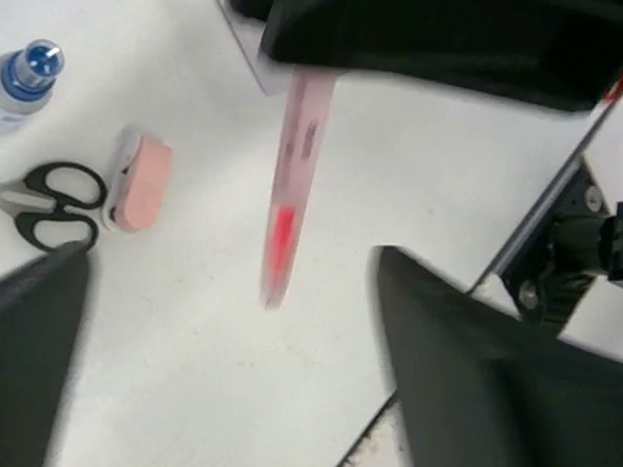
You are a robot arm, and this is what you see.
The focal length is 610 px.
- Can you tell if the pen at column 300, row 117 is to the left of your hand?
- No
- Which way must the pen at column 300, row 117 move to reach the blue-capped bottle at column 16, row 86, left or right?
- Left
- Okay, so there's the blue-capped bottle at column 16, row 86. Is the pen at column 300, row 117 closer to the camera than that, or farther?
- Closer
